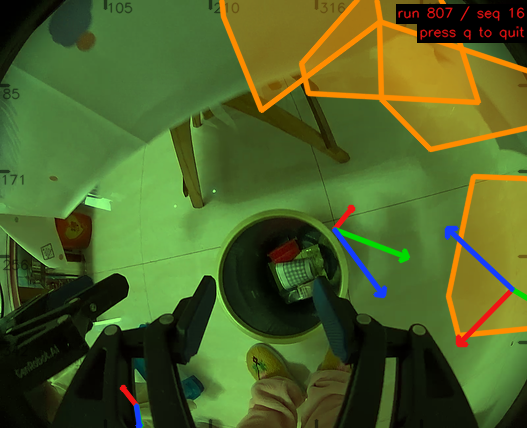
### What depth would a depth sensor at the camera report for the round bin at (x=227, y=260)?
37.5cm.

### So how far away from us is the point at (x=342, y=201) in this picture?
54.0cm.

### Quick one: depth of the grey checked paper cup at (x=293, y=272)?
49.3cm.

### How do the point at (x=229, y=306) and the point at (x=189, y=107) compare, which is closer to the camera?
The point at (x=189, y=107).

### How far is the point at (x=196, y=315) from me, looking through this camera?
8.6cm.

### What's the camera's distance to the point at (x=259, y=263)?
51.6cm.

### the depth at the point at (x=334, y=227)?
53.9cm.

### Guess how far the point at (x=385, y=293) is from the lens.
46.6cm.

